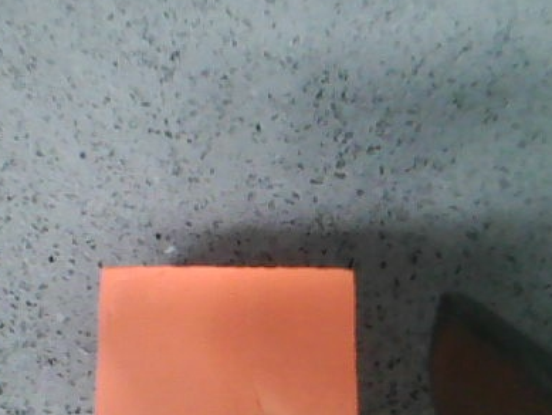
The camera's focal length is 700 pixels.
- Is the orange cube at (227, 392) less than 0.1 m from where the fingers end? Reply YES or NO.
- YES
